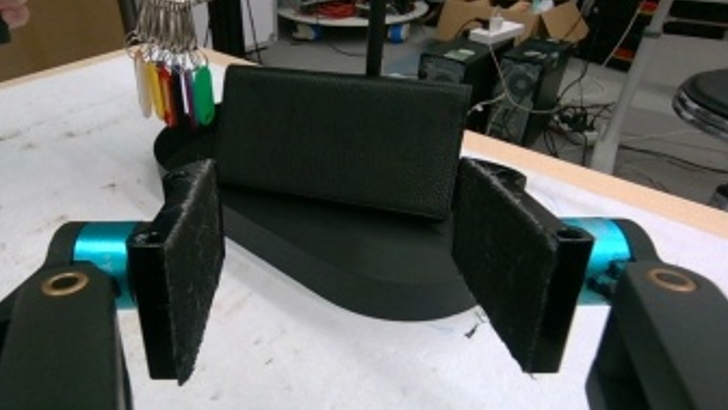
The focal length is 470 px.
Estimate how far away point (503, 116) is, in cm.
162.9
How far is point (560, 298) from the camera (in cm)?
7.8
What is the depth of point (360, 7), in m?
2.83
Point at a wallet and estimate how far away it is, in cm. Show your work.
Position in the image: (347, 139)
Endpoints: (221, 114), (458, 154)
Span in the image = sqrt((458 - 221)**2 + (154 - 114)**2) = 240 px
Real span ~ 18.2 cm
Depth = focal length * real span / span in the image = 470 * 18.2 / 240 = 35.6 cm
